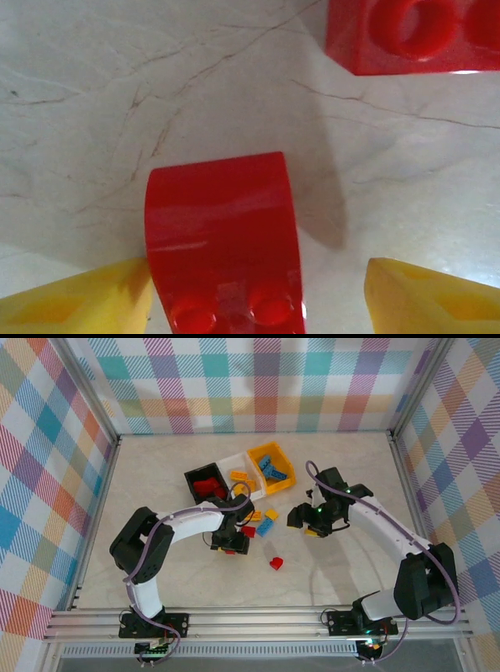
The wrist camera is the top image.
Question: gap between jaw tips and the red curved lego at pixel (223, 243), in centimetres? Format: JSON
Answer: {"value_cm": 3.2}

